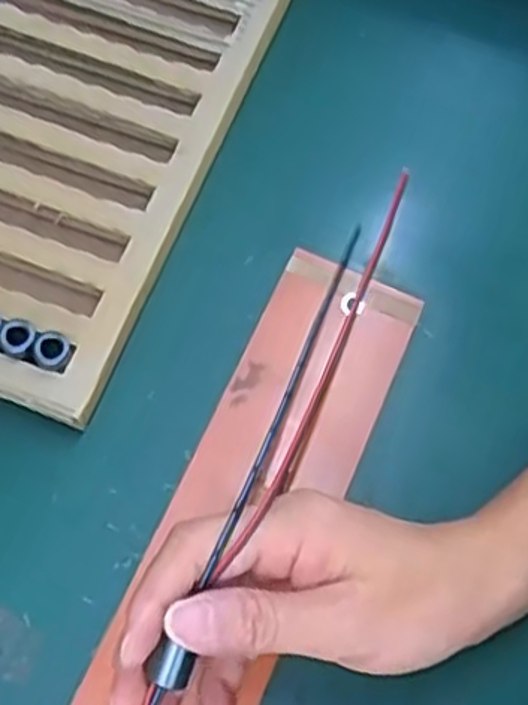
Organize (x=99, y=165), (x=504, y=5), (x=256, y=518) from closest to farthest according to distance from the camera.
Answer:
(x=256, y=518) → (x=99, y=165) → (x=504, y=5)

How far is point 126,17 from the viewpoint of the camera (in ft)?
1.585

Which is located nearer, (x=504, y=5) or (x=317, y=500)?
(x=317, y=500)

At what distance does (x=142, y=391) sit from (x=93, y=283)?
5.8 cm

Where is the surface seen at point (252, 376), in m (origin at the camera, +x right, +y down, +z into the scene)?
(-0.006, 0.011, 0.435)

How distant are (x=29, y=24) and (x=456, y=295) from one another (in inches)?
10.81

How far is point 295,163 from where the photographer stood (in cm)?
47.2

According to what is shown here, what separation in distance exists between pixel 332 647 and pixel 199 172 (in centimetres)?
24.0

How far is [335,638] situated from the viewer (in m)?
0.330

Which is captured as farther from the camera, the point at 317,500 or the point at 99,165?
the point at 99,165

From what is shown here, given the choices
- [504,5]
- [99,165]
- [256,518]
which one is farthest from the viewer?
[504,5]

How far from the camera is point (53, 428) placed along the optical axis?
427mm

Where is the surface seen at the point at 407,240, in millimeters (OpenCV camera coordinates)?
(76, -60, 471)

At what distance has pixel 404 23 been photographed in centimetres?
50.9

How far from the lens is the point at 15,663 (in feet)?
1.300

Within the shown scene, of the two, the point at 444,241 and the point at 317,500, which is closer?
the point at 317,500

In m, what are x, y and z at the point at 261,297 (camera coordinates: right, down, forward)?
(-0.002, -0.030, 0.465)

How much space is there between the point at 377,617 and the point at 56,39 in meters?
0.340

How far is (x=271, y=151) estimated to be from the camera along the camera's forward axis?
0.469m

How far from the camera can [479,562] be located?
34.8cm

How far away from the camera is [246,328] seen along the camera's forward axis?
45.8 centimetres

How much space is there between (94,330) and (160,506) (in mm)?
89

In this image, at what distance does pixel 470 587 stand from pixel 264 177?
0.762 feet
